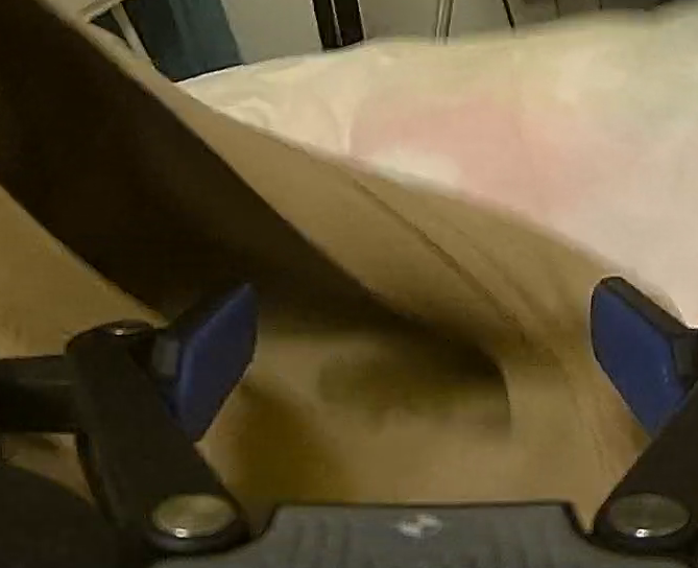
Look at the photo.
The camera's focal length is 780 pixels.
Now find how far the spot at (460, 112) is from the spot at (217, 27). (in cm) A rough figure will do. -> ~163 cm
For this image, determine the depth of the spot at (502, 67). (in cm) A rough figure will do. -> ~52 cm
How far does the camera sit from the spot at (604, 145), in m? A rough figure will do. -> ~0.40 m
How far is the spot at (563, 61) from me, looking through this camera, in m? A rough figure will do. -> ~0.49 m
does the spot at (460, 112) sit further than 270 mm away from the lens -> yes
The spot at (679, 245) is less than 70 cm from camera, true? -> yes
